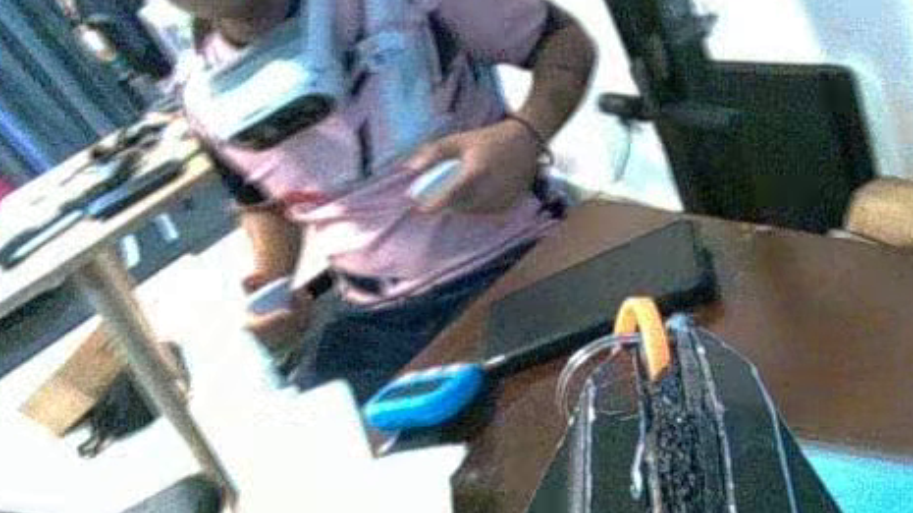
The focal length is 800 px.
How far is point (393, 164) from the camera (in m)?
0.946
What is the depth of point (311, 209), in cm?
100.6
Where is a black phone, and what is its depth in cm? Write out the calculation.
Location: (621, 270)
Edges: (488, 335), (708, 255)
Size in the image = sqrt((708 - 488)^2 + (335 - 255)^2) = 234 px
True size ≈ 15.6 cm
Depth = focal length * true size / size in the image = 800 * 15.6 / 234 = 53.3 cm
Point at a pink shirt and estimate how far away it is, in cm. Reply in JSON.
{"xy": [364, 225], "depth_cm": 98.8}
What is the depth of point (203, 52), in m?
0.976
